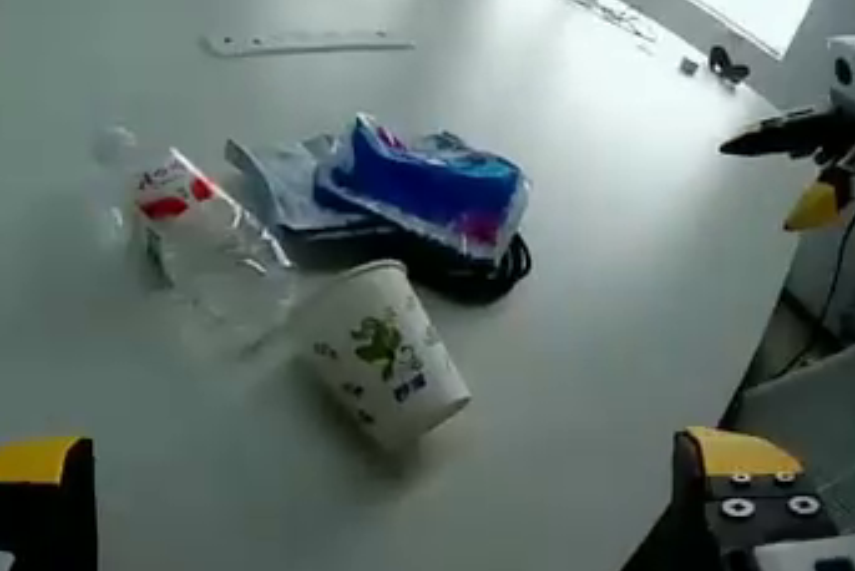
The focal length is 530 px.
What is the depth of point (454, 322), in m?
0.339
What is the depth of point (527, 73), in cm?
75.6
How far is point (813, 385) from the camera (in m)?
0.290
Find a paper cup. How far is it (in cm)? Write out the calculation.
Position in the image: (372, 342)
Endpoints: (336, 278), (418, 435)
Size in the image = sqrt((418 - 336)^2 + (435 - 278)^2) = 177 px
Actual size ≈ 8.6 cm
Distance = focal length * actual size / size in the image = 530 * 8.6 / 177 = 25.8 cm
